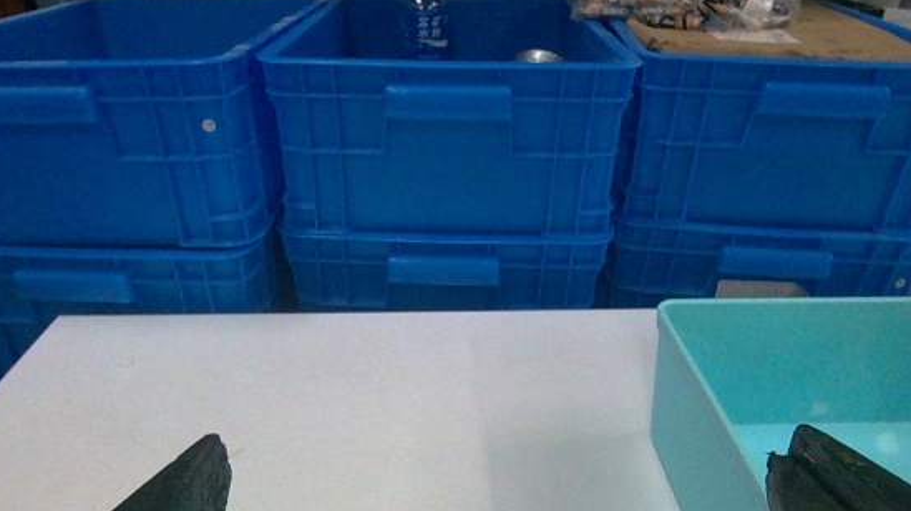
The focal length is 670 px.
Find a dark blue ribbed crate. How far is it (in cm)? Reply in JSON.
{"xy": [745, 141], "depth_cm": 60.6}
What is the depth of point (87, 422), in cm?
47.8
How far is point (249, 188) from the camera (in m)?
0.580
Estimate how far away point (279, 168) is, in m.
0.633
